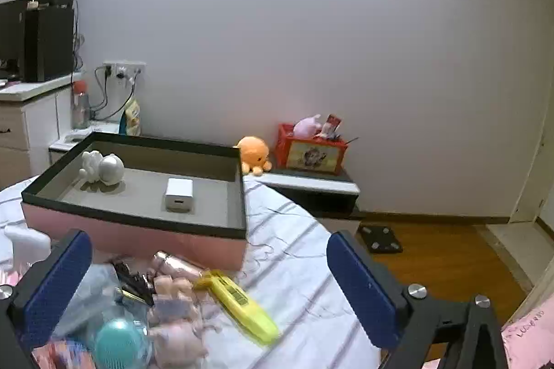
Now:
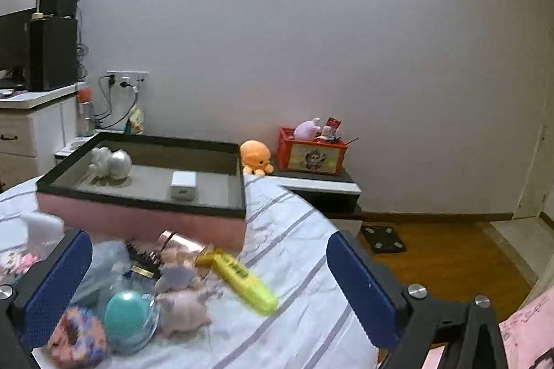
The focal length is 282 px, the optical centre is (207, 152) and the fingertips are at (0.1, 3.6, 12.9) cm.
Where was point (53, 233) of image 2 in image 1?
[39, 251]
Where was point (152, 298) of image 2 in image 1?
[145, 326]
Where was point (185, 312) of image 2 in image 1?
[180, 347]
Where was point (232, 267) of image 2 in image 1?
[230, 291]
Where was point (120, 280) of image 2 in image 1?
[112, 306]
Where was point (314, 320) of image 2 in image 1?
[315, 350]
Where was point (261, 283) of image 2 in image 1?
[261, 310]
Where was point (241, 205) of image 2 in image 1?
[241, 219]
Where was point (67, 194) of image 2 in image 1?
[54, 206]
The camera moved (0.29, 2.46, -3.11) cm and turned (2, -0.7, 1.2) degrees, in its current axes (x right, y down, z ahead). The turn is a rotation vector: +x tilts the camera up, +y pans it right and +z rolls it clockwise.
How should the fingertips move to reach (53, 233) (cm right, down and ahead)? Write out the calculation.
Match in image 1: (39, 251)
Lens distortion: too large to triangulate
Depth ≈ 27.3 cm
Right of the camera ≈ -17.2 cm
Down from the camera ≈ 9.1 cm
From the fingertips = (right, down, depth) - fingertips = (-17.2, 9.1, 27.3) - (0.1, 3.6, 12.9) = (-17.3, 5.5, 14.4) cm
Between the fingers? no
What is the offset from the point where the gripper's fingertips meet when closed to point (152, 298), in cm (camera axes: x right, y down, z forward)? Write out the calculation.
Match in image 1: (145, 326)
Lens distortion: too large to triangulate
Depth ≈ 22.8 cm
Right of the camera ≈ -5.0 cm
Down from the camera ≈ 13.2 cm
From the fingertips = (right, down, depth) - fingertips = (-5.0, 13.2, 22.8) - (0.1, 3.6, 12.9) = (-5.1, 9.6, 9.9) cm
Between the fingers? no
